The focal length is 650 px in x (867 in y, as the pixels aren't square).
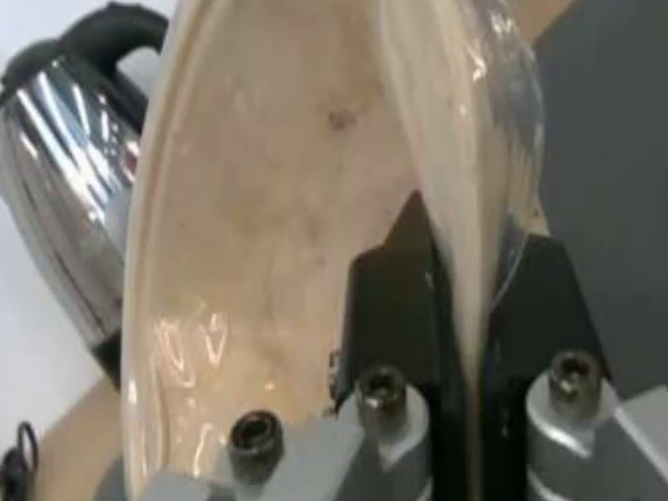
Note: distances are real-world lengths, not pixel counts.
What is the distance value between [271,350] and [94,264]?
48.7 centimetres

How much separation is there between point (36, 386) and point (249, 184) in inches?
28.96

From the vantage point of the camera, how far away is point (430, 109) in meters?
0.13

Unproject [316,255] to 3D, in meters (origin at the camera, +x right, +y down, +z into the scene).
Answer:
(-0.005, 0.001, 0.210)

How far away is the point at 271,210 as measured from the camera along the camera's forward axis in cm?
21.2

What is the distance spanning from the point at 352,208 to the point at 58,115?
52.4 cm

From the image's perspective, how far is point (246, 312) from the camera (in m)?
0.22

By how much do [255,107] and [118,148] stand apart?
0.49 metres

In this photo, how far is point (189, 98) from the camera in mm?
207

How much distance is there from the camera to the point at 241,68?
197mm

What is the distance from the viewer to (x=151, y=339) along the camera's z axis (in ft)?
0.75

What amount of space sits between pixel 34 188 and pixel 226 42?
0.52 metres

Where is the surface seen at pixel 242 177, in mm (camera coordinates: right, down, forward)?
(-29, -18, 212)

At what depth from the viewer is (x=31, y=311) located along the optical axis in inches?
32.59

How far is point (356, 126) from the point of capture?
19.2cm

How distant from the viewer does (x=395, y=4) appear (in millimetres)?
134

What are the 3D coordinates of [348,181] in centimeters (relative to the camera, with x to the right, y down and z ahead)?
(0.5, -1.6, 19.9)
